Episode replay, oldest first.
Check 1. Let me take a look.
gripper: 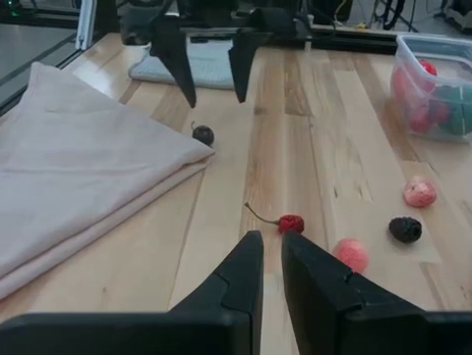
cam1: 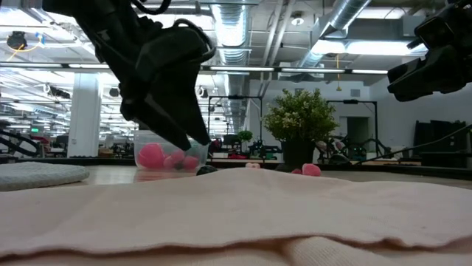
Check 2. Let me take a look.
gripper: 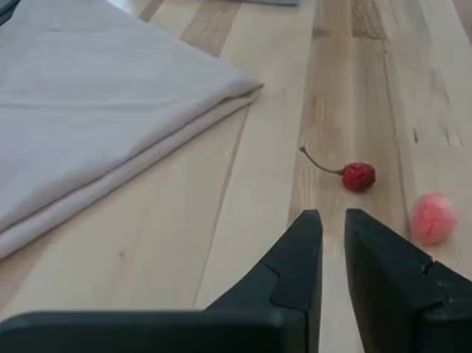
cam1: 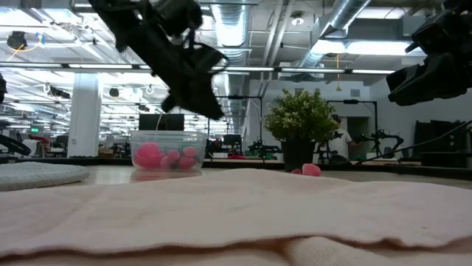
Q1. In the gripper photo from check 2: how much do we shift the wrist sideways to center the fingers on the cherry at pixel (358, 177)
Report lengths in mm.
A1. 32 millimeters to the right.

